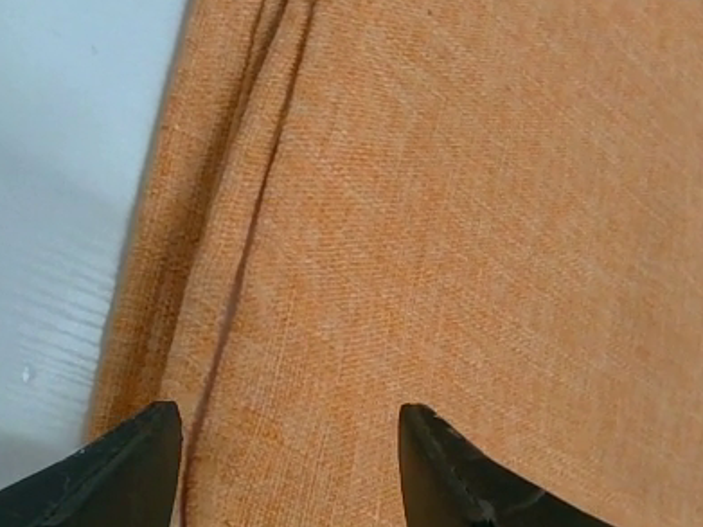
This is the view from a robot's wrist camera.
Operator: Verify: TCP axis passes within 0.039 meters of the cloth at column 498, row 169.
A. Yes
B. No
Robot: B
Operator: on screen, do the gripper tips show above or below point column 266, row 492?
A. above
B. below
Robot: A
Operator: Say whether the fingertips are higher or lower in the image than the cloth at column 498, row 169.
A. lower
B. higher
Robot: A
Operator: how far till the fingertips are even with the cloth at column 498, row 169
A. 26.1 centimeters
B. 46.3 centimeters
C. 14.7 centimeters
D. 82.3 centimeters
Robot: C
